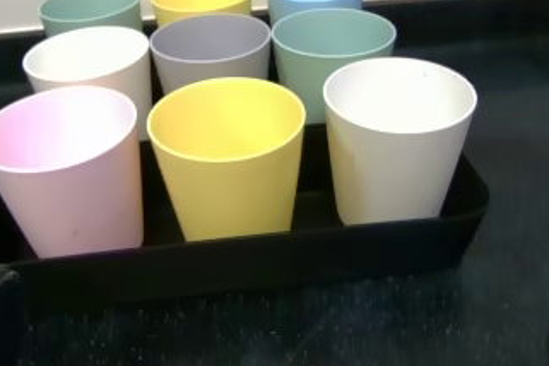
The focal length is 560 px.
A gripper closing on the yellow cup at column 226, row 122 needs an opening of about 6.2 cm.
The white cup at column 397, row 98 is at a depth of 29.5 cm.
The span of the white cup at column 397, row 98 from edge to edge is 6.3 cm.
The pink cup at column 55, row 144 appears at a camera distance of 29.0 cm.
